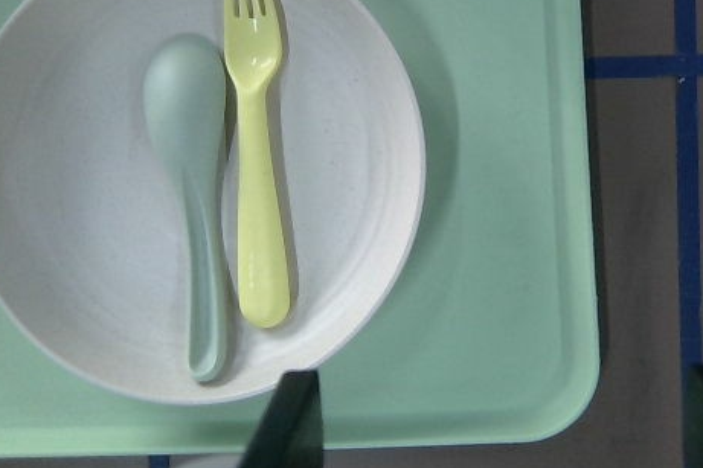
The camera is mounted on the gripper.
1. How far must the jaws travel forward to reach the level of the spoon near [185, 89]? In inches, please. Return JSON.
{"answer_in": 6}
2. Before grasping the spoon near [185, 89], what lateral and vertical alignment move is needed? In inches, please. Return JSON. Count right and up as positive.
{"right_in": -5, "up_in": 3}
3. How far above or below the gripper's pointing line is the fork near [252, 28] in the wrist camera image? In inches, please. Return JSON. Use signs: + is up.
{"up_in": 4}
